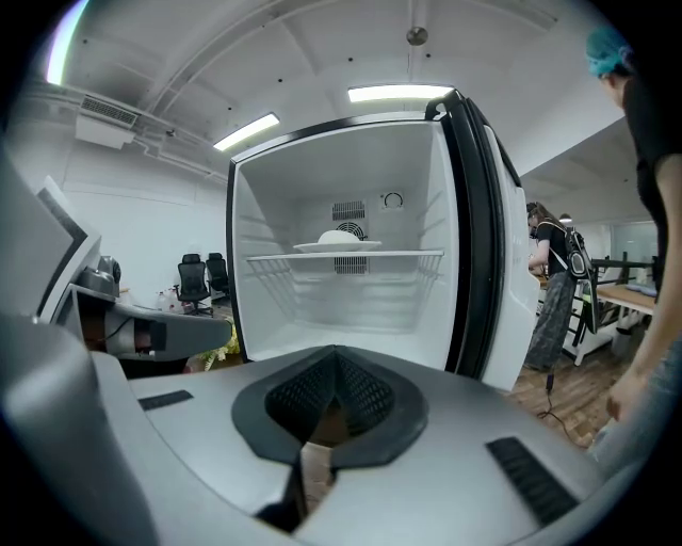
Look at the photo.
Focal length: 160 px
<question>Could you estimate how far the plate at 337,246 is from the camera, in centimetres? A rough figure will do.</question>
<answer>26 cm</answer>
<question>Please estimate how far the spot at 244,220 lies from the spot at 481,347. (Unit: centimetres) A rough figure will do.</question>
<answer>45 cm</answer>
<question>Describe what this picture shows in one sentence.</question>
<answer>A wide-angle view past a grey gripper shows an open white fridge with a white plate holding a rounded white item on its shelf, in a bright room with office chairs and people on the right.</answer>
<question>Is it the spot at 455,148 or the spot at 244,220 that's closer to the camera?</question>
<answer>the spot at 455,148</answer>
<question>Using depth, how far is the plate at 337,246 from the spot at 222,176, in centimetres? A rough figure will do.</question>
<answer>442 cm</answer>
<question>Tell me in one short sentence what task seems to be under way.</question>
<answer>The gripper seems to be putting something into or taking something out of an open fridge.</answer>
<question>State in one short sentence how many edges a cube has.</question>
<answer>A cube has twelve edges.</answer>
